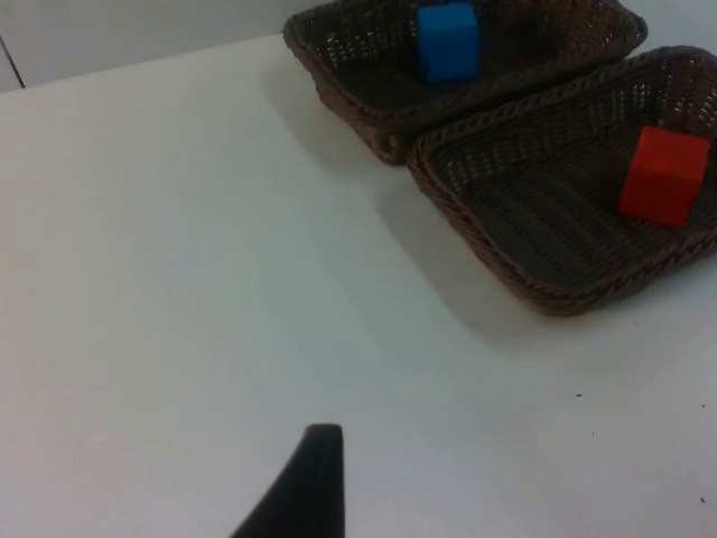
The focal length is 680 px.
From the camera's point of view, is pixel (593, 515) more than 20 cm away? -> Yes.
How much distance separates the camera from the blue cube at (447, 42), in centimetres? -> 61.9
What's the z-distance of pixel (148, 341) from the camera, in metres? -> 0.490
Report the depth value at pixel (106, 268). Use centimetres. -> 53.6
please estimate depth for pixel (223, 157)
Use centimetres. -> 62.0
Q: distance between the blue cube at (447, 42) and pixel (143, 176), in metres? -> 0.295
